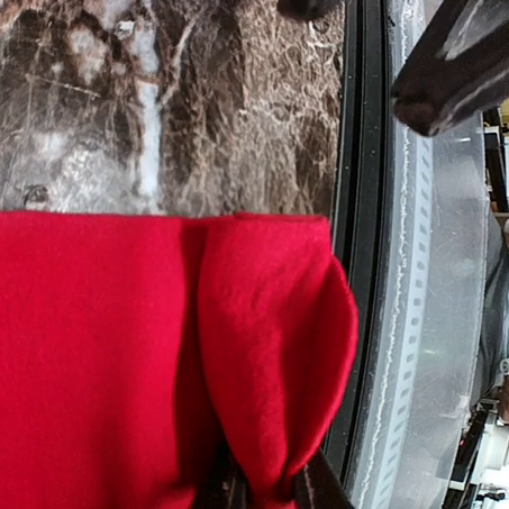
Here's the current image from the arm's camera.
* **the black edge rail at (x=365, y=160) offset from fingertips (centimetres):** 4 to the right, then 5 up, then 10 forward
* **finger-to-red fabric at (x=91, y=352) gap (centimetres):** 5
